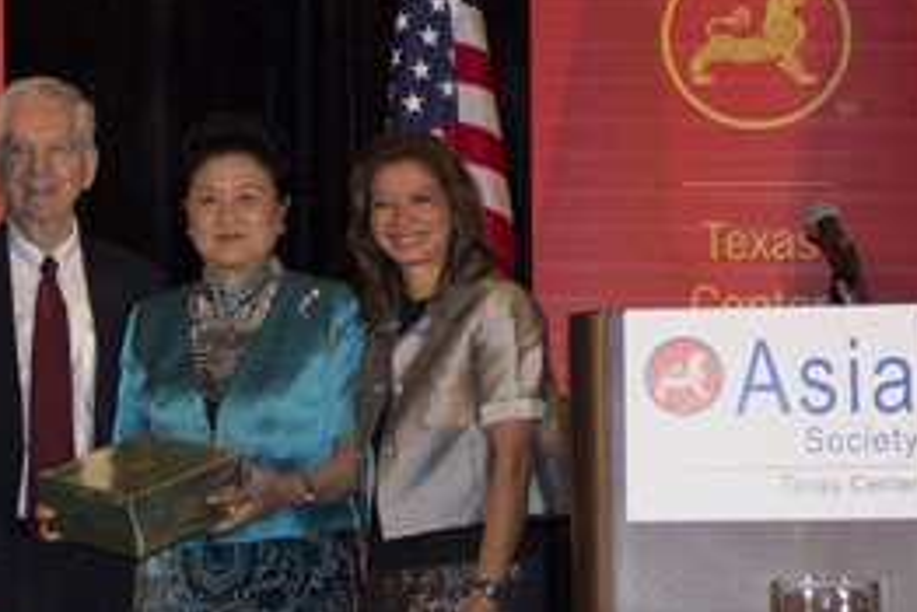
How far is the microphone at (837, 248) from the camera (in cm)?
363.9
